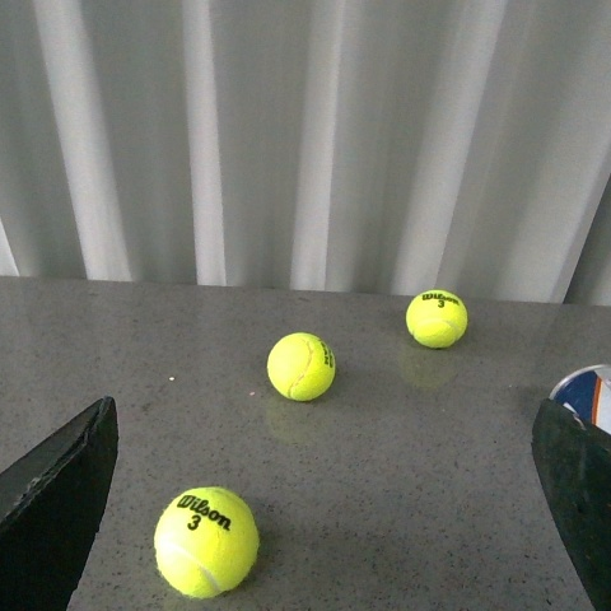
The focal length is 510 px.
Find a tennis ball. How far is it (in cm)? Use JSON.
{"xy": [205, 540], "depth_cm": 31.0}
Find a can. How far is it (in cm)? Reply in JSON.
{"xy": [601, 393], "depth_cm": 40.4}
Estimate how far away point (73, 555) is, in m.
0.08
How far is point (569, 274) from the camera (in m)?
0.69
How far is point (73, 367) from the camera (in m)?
0.54
